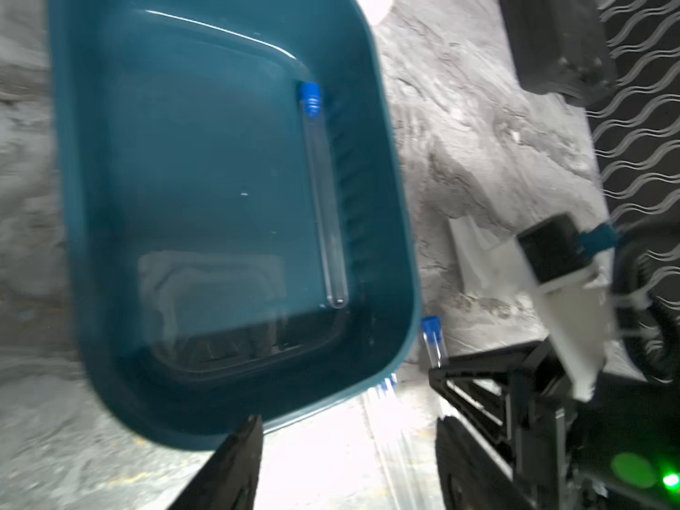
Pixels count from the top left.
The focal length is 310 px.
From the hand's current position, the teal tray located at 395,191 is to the right.
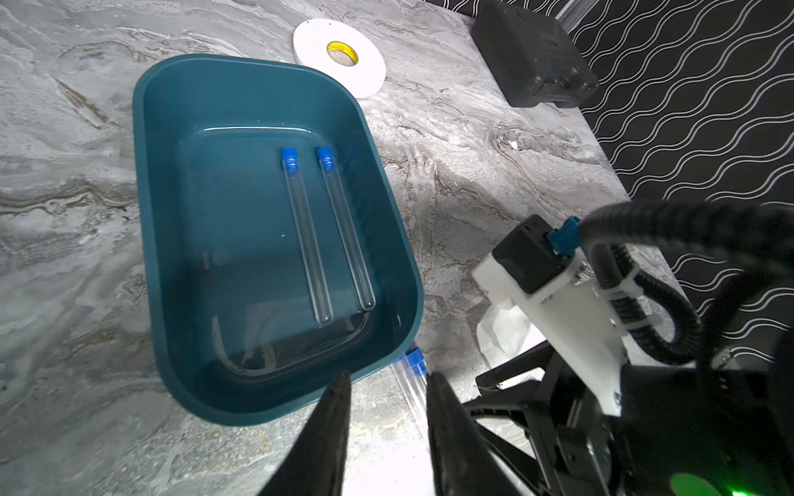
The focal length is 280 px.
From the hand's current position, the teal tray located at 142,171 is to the left.
